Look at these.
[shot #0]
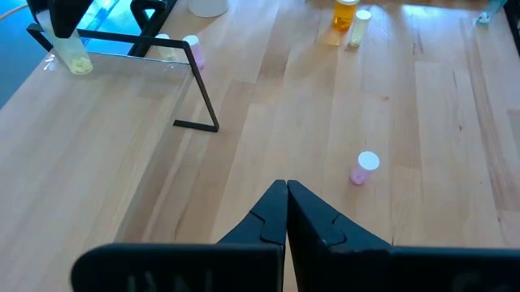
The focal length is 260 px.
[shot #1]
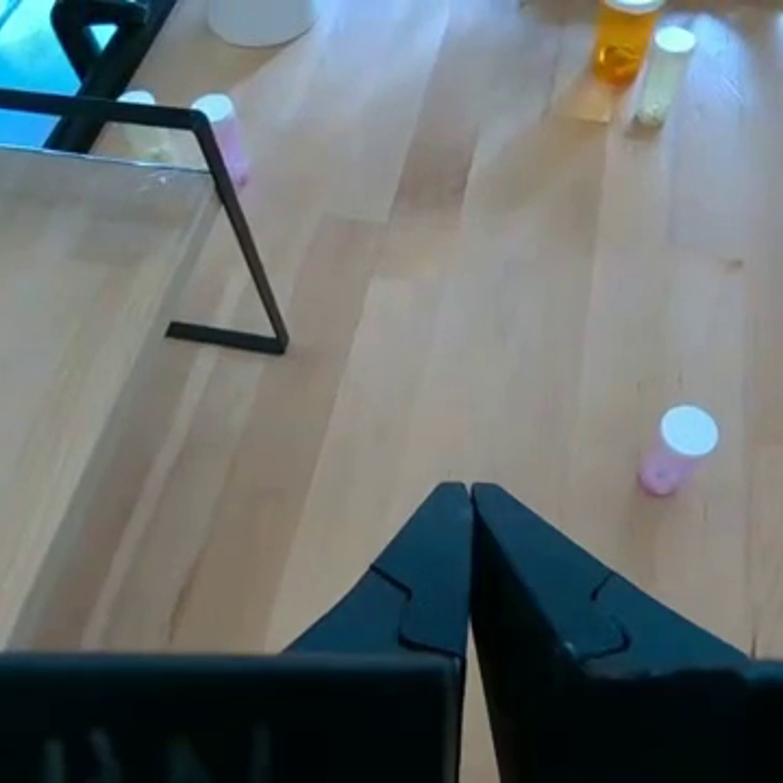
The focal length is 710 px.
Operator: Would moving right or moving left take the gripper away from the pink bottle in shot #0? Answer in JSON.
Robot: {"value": "left"}
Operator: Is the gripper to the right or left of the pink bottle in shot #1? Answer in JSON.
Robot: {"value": "left"}
